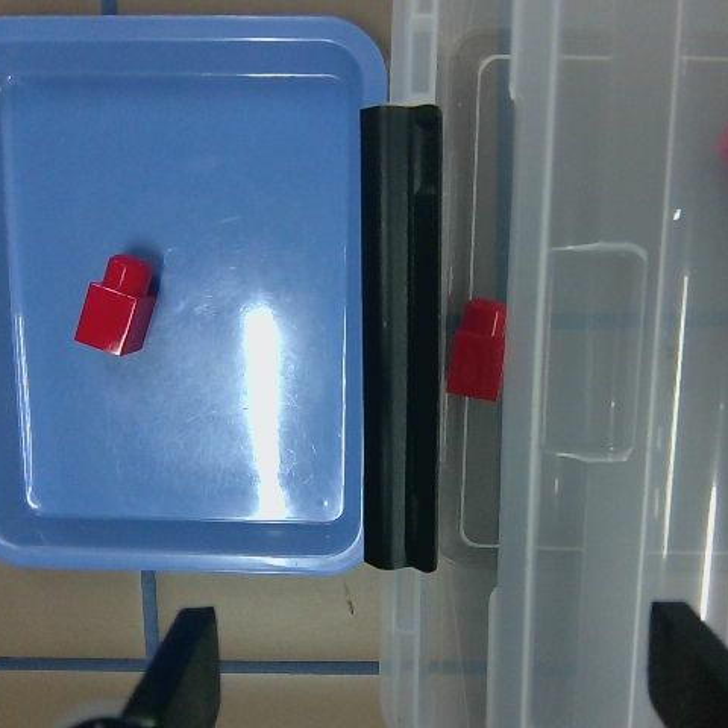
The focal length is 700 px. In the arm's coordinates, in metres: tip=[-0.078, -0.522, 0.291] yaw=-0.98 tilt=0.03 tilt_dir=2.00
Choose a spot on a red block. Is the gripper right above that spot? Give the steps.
Red block: at (119, 307)
Where the gripper would land: (417, 484)
Gap right in the image ~ -0.171 m
Gap up in the image ~ 0.068 m
Image right, in the arm's axes = (cos(yaw), sin(yaw)) = (cos(-0.98), sin(-0.98)) = (0.557, -0.830)
Image up, in the arm's axes = (-sin(yaw), cos(yaw)) = (0.830, 0.557)
Move = gap right * image right + gap up * image up = -0.171 * (0.557, -0.830) + 0.068 * (0.830, 0.557) = (-0.039, 0.180) m
Target = tip + move = (-0.078, -0.522) + (-0.039, 0.180) = (-0.117, -0.342) m
Distance to move = sqrt((-0.039)**2 + 0.180**2) = 0.184 m
Lined up (within 0.02 m)? 0.184 >= 0.02, so no
